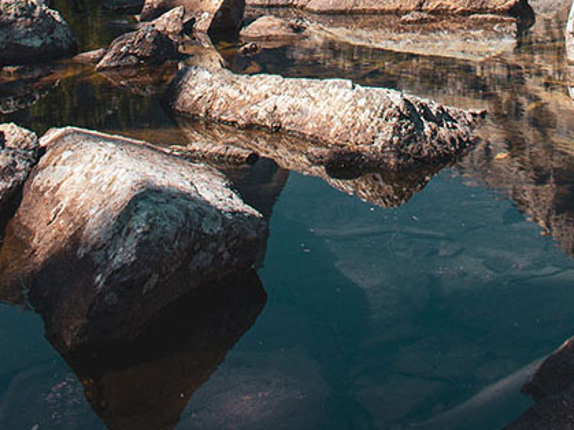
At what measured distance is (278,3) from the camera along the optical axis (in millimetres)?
13477

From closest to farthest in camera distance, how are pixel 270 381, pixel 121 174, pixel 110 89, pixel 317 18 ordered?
pixel 270 381 → pixel 121 174 → pixel 110 89 → pixel 317 18

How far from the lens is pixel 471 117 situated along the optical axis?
623 centimetres

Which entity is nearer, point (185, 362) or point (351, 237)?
point (185, 362)

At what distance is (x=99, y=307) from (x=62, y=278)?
0.43m

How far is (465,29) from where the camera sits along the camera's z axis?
1084 cm

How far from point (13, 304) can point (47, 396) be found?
0.83m

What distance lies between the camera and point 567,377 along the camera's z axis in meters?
2.89

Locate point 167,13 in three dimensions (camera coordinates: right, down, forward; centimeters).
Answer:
(-164, -280, 1123)

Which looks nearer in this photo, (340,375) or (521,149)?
(340,375)

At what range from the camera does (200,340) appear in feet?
11.6

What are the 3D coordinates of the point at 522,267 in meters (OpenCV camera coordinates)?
(1.20, 0.27, 3.99)

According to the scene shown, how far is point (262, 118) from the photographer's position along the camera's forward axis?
21.2 feet

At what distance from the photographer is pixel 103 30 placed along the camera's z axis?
11390mm

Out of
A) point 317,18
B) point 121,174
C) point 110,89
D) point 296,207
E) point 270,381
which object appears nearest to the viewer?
point 270,381

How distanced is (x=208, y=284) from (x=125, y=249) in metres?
0.51

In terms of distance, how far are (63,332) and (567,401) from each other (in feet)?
6.87

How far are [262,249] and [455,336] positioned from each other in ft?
3.81

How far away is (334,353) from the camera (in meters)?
3.40

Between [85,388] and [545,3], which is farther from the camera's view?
[545,3]

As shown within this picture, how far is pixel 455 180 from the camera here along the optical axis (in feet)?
17.0

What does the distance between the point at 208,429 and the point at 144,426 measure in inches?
9.7

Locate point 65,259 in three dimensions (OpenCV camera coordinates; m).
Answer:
(-1.04, 0.21, 3.81)
